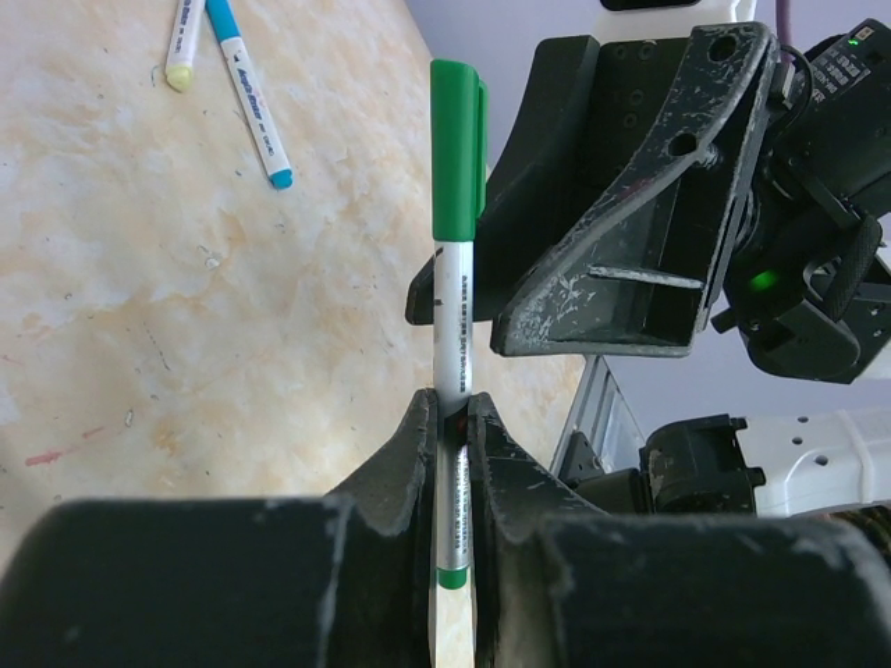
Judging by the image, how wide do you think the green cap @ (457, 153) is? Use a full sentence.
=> The breadth of the green cap @ (457, 153) is about 1.3 cm.
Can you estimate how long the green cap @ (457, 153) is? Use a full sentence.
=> Measured along its longest side, the green cap @ (457, 153) is about 4.1 cm.
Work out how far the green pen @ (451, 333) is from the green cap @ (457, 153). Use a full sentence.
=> Between the green pen @ (451, 333) and the green cap @ (457, 153), the distance is 4.4 cm.
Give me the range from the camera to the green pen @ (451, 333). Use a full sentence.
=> The estimated depth of the green pen @ (451, 333) from the camera is 13.9 cm.
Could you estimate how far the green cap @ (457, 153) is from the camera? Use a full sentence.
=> The green cap @ (457, 153) lies at roughly 12.9 cm from the camera.
